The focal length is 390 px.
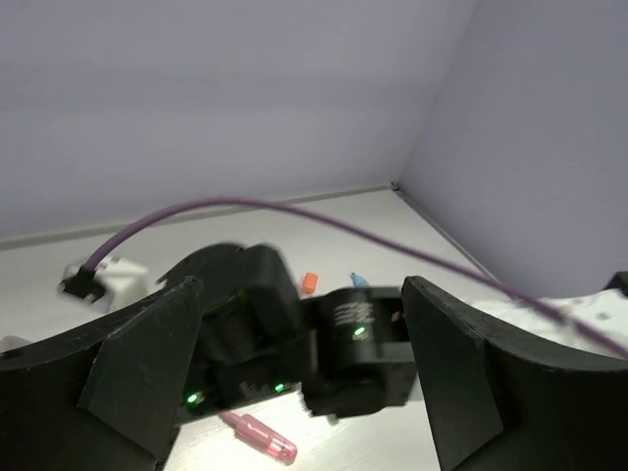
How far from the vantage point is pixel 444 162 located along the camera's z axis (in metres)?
0.996

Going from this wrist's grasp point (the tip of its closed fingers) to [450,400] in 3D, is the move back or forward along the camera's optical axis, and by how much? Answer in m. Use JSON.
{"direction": "back", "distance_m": 0.052}

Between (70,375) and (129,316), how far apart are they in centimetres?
3.0

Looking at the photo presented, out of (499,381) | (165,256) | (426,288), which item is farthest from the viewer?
(165,256)

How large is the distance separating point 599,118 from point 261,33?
633mm

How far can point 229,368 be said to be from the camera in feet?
0.785

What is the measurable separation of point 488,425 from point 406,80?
36.62 inches

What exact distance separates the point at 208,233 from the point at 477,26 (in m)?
0.748

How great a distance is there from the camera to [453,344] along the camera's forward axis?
95 millimetres

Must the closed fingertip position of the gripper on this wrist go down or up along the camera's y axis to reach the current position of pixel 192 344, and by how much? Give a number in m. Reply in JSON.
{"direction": "down", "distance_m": 0.021}

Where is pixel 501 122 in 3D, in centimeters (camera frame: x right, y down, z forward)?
(41.4, -26.6, 85.3)

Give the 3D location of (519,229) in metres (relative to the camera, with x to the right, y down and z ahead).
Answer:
(0.460, -0.027, 0.865)

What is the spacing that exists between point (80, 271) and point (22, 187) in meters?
0.497

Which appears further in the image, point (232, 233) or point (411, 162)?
point (411, 162)

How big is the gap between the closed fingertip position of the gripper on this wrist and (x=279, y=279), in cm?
7.0

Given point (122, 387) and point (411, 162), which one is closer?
point (122, 387)

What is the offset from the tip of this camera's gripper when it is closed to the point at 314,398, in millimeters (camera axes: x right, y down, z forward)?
(4, 81, 88)

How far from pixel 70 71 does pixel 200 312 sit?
0.567 m

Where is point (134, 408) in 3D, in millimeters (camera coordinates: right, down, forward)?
(-45, 42, 95)

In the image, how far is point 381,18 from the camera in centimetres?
74.5

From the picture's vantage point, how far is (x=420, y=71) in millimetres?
892

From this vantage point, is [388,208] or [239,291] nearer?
[239,291]

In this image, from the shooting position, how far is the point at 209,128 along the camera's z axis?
713 mm

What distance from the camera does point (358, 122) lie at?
2.949 ft

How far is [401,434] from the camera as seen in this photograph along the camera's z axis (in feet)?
1.801

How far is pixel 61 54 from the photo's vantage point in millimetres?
523

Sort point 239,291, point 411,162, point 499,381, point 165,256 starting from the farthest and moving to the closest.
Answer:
1. point 411,162
2. point 165,256
3. point 239,291
4. point 499,381
